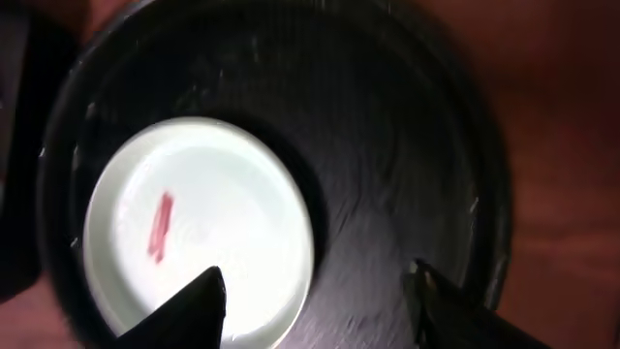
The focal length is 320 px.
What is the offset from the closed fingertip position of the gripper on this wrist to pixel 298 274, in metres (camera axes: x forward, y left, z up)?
(0.135, 0.006, -0.039)

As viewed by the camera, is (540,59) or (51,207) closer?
(540,59)

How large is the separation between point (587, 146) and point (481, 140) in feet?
0.211

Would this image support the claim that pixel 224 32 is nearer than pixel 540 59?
No

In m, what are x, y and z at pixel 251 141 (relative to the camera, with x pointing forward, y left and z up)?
(0.231, 0.041, 0.024)

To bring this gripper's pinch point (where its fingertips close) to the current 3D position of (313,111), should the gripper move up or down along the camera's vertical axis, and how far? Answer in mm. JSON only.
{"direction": "up", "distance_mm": 80}

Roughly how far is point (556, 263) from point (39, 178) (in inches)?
15.55

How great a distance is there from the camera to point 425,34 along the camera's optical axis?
205 millimetres

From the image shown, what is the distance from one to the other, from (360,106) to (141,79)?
18.1cm

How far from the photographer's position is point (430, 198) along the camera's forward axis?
213mm

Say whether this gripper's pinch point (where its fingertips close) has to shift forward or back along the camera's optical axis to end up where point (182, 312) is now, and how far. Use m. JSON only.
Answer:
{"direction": "back", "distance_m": 0.028}

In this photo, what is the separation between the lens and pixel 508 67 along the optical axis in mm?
204

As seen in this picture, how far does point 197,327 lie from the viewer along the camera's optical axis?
0.242ft

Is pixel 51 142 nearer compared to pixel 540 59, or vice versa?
pixel 540 59

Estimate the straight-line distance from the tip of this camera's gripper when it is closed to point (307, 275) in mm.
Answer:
133

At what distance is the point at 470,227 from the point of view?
20.7 centimetres

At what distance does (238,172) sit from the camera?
0.239 metres

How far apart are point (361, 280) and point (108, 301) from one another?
21.4cm

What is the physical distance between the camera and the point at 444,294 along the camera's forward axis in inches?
2.76

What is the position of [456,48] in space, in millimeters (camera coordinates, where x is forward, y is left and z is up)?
(210, -101, 83)

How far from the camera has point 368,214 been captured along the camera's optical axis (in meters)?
0.223

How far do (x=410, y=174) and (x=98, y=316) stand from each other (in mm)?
282

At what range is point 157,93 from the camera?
256 millimetres

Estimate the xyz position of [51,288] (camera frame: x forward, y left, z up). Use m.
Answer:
(0.261, 0.214, -0.097)

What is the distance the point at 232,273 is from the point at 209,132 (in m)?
0.110
